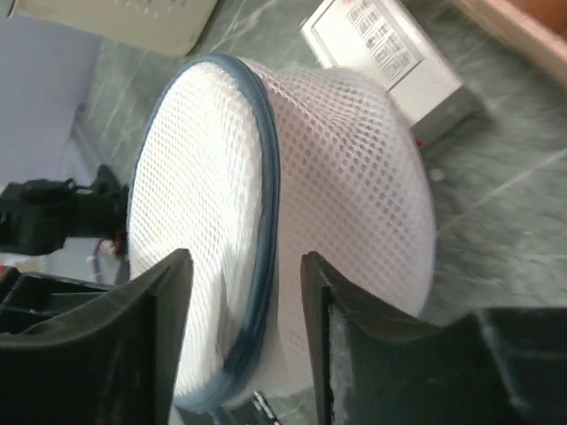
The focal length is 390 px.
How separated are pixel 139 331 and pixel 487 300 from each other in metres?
0.187

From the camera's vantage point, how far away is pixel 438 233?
22.6 cm

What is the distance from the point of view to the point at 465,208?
21.7 cm

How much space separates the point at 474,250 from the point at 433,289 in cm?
3.3

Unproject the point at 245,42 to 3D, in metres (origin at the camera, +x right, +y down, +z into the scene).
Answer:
(-0.036, -0.161, 0.359)

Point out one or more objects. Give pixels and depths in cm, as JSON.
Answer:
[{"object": "zip", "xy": [268, 177], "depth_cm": 13.3}]

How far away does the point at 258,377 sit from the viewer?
0.479 ft

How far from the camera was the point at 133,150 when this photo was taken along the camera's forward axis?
1.699 feet

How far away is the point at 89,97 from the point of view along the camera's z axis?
2.166 feet

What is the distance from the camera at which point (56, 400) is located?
0.177 ft

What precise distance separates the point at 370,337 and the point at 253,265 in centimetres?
7.6

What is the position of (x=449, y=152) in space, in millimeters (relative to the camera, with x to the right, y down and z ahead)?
(94, -34, 224)

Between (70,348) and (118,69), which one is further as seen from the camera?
(118,69)

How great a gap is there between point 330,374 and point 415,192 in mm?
91

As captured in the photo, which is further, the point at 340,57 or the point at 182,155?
the point at 340,57

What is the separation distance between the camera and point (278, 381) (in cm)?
15.5

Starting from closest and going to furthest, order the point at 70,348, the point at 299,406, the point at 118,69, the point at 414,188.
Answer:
the point at 70,348 → the point at 414,188 → the point at 299,406 → the point at 118,69

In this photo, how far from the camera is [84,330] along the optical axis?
0.068m
